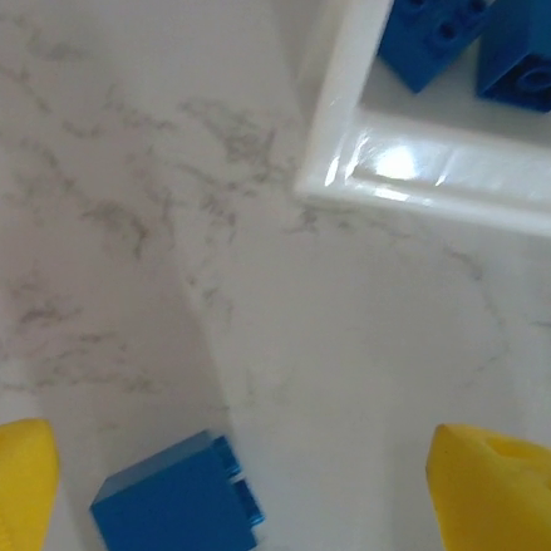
Would a leftward swipe starting at the blue brick near (431, 29), as seen by the camera, head toward the blue lego near (177, 515)? Answer: Yes
If the photo were cut along a vertical line running between the blue brick near (431, 29) and the blue lego near (177, 515), which piece would hold the blue lego near (177, 515), the right or left one? Answer: Left
